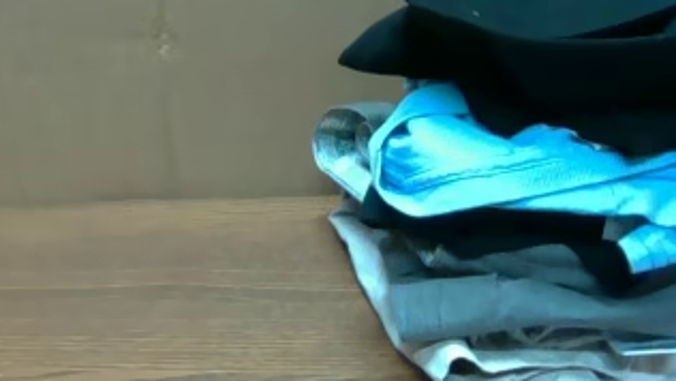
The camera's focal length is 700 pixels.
Query: What's the camera depth reading for the spot at (210, 108)? I need it in mm. Return JSON.
Result: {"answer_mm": 606}
Query: what depth is the spot at (285, 197) at
I need it in mm. Return JSON.
Result: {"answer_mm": 636}
Query: Tell me the distance from the viewpoint to the spot at (7, 315). I need it in mm. Return JSON.
Result: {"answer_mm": 449}
Query: Estimate the extra distance from the camera to the spot at (264, 189) compared with the spot at (373, 165). I need it in mm. Return JSON.
Result: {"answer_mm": 251}
Query: depth of the spot at (409, 260)
I need it in mm. Return JSON.
Result: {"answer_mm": 412}
Query: What's the camera's distance to the spot at (95, 337)? I need it in mm. Return JSON.
Result: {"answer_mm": 428}
Query: The spot at (95, 337) from the spot at (409, 260), distance? I need it in mm. Return JSON.
Result: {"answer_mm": 204}
Query: For the log: distance between the spot at (264, 189) and the spot at (285, 197)? I need it in mm. Return JSON.
Result: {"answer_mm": 22}
